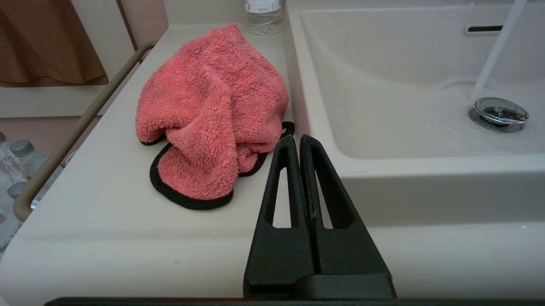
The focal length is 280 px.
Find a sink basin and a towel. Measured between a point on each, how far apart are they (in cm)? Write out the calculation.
Sink basin: pixel (382, 106), depth ≈ 42.4 cm
Towel: pixel (209, 110), depth ≈ 21.0 cm
Gap across the image ≈ 22.2 cm
Depth gap = 42.4 - 21.0 = 21.4 cm
Distance = sqrt(gap across the image^2 + depth gap^2) = sqrt(22.2^2 + 21.4^2) = 30.8 cm
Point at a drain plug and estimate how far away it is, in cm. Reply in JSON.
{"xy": [499, 112], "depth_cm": 39.7}
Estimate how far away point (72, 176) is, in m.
0.244
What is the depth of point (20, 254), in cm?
18.6
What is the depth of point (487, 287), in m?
0.182
